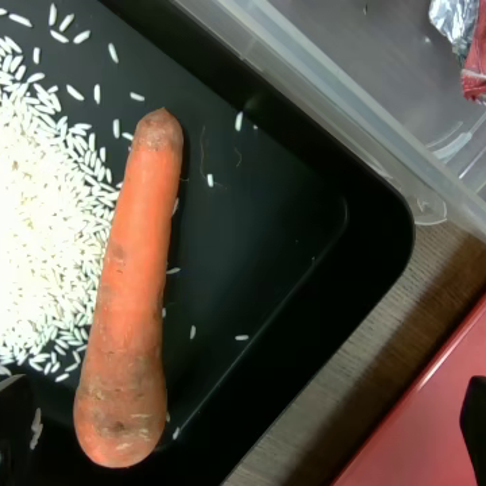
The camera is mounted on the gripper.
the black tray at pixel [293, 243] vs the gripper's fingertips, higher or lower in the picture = higher
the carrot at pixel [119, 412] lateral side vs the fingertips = left
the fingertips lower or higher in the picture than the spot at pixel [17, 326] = lower
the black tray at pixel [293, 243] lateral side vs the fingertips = right
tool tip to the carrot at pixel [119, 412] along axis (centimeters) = 5.3
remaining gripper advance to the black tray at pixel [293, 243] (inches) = 4.2
